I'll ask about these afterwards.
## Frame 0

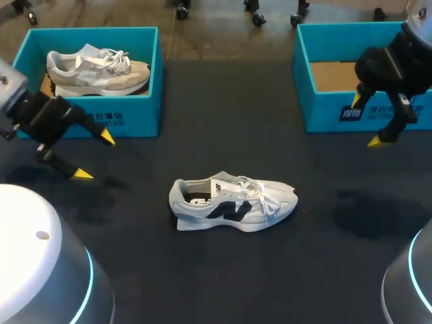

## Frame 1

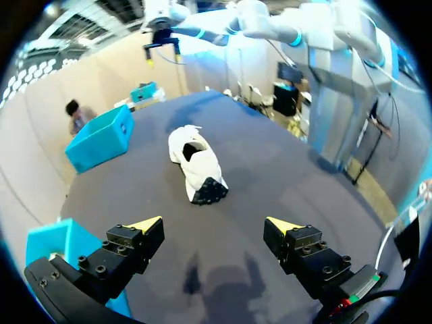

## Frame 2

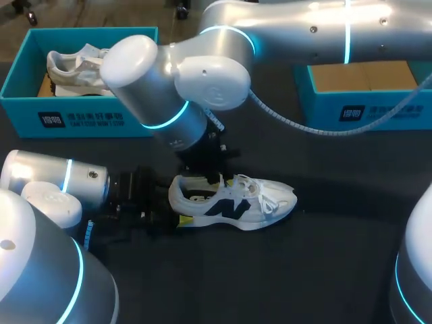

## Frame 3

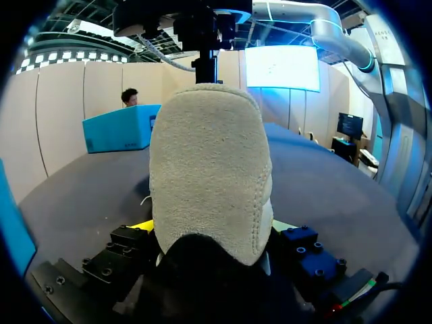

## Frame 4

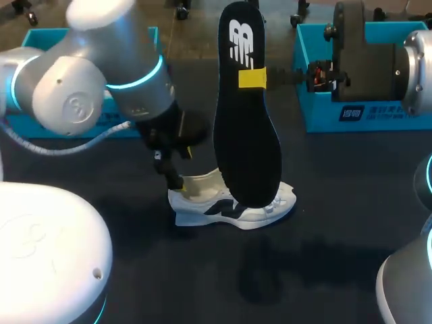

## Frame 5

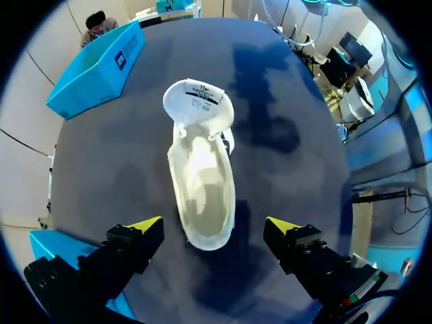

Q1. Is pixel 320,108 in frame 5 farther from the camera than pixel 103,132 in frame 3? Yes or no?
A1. no

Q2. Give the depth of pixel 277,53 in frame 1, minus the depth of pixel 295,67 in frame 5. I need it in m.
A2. 1.51 meters

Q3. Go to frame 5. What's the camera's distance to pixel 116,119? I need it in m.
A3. 0.29 meters

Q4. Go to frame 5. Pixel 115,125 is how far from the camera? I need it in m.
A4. 0.29 meters

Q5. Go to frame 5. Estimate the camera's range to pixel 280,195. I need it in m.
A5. 0.26 meters

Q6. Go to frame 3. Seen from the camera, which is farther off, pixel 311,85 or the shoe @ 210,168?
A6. pixel 311,85

